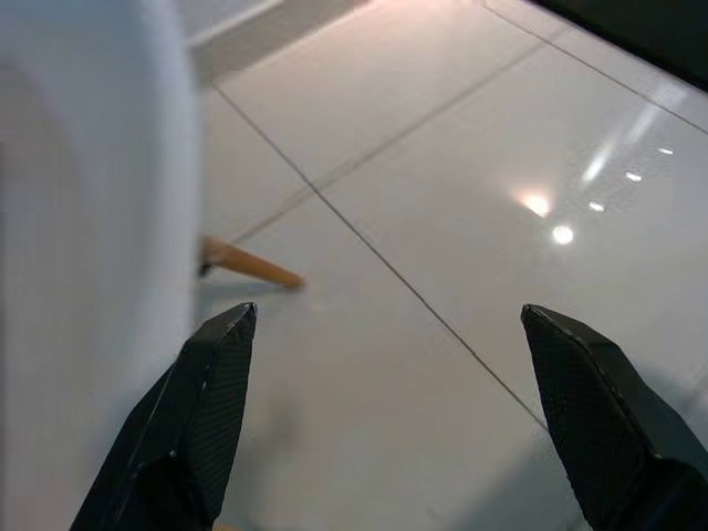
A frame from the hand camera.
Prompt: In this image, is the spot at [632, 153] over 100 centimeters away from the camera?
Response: No

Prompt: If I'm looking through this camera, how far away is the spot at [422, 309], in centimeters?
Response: 71.0

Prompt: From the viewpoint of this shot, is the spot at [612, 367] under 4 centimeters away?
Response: No

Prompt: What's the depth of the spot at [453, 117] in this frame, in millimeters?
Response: 871

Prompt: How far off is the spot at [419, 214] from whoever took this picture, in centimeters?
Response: 78.8

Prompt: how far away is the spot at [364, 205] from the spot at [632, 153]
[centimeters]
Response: 48.7

